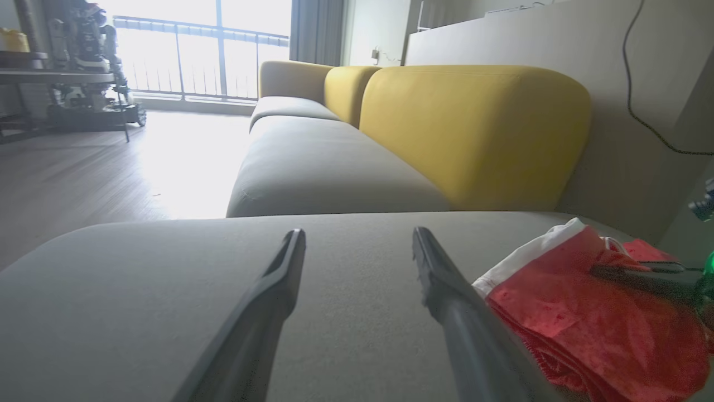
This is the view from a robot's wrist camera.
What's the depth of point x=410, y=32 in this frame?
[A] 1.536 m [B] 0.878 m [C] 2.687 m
[A] 1.536 m
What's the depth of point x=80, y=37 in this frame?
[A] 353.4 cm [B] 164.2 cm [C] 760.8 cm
[B] 164.2 cm
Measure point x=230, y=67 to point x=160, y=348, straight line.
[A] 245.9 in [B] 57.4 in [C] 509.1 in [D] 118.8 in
[D] 118.8 in
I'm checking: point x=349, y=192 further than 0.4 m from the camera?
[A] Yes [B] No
[A] Yes
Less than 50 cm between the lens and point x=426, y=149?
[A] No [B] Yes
[A] No
